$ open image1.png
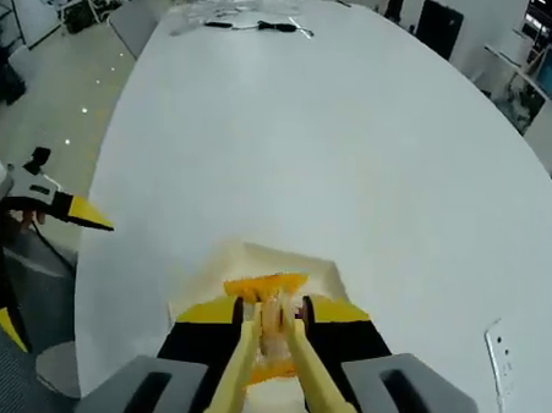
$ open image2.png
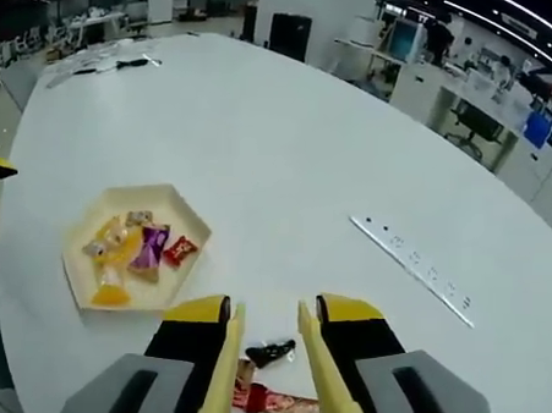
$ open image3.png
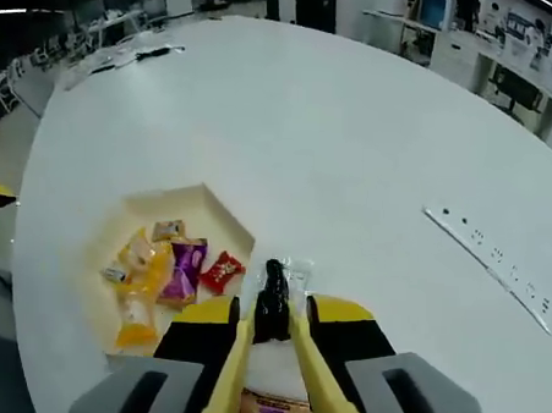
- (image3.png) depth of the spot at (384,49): 236.6 centimeters
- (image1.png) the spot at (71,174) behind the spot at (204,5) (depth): 58.6 centimeters
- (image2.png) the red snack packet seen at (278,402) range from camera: 20.7 centimeters
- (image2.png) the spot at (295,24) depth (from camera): 213.7 centimeters
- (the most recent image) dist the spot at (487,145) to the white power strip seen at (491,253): 29.8 centimeters
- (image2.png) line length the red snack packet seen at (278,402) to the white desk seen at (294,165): 40.6 centimeters
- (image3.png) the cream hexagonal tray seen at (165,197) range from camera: 30.4 centimeters
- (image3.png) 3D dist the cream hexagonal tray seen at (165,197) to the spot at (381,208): 27.7 centimeters
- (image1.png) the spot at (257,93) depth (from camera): 52.7 centimeters
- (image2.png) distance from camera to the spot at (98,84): 68.6 centimeters
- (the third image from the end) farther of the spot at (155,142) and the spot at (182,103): the spot at (182,103)
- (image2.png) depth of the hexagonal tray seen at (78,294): 22.7 centimeters
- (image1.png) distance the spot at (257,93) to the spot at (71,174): 179.8 centimeters
